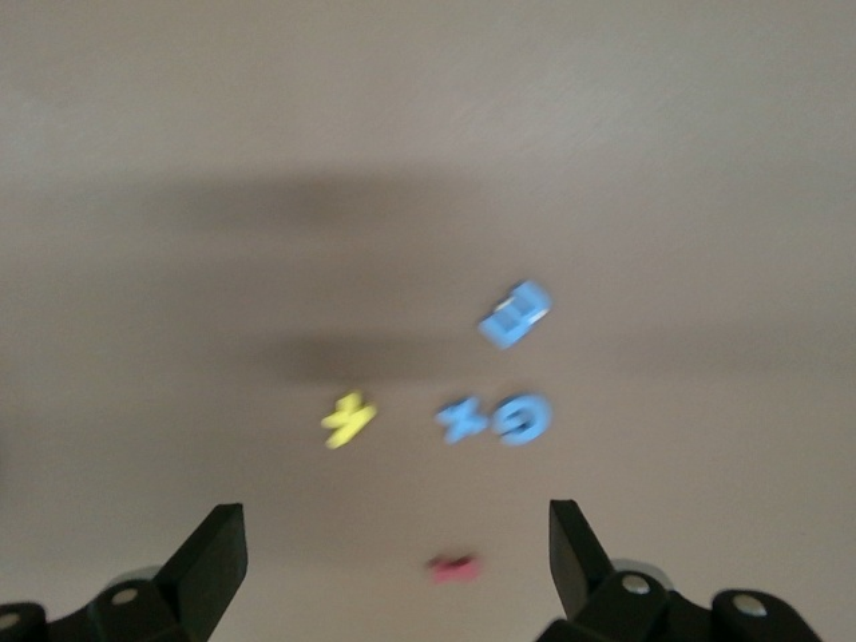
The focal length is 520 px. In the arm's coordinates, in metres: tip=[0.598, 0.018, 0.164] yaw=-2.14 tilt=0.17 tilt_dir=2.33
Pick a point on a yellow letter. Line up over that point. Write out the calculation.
Yellow letter: pixel (351, 419)
Going straight down, the gripper lands at: (422, 343)
Error right in the picture ≈ -0.046 m
Error up in the picture ≈ -0.050 m
Picture right, in the arm's axes = (cos(yaw), sin(yaw)) = (cos(-2.14), sin(-2.14)) = (-0.539, -0.842)
Picture up, in the arm's axes = (-sin(yaw), cos(yaw)) = (0.842, -0.539)
Move = error right × picture right + error up × picture up = -0.046 × (-0.539, -0.842) + (-0.050) × (0.842, -0.539) = (-0.017, 0.066) m
Target = tip + move = (0.598, 0.018) + (-0.017, 0.066) = (0.581, 0.084) m
Length of the move = √((-0.017)² + 0.066²) = 0.068 m
Lined up before moving (within 0.02 m)? 0.068 ≥ 0.02, so no
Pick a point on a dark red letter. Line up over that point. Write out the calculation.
Dark red letter: pixel (454, 569)
Going straight down, the gripper lands at: (422, 343)
Error right in the picture ≈ 0.021 m
Error up in the picture ≈ -0.172 m
Picture right, in the arm's axes = (cos(yaw), sin(yaw)) = (cos(-2.14), sin(-2.14)) = (-0.539, -0.842)
Picture up, in the arm's axes = (-sin(yaw), cos(yaw)) = (0.842, -0.539)
Move = error right × picture right + error up × picture up = 0.021 × (-0.539, -0.842) + (-0.172) × (0.842, -0.539) = (-0.156, 0.075) m
Target = tip + move = (0.598, 0.018) + (-0.156, 0.075) = (0.442, 0.093) m
Length of the move = √((-0.156)² + 0.075²) = 0.173 m
Lined up before moving (within 0.02 m)? 0.173 ≥ 0.02, so no
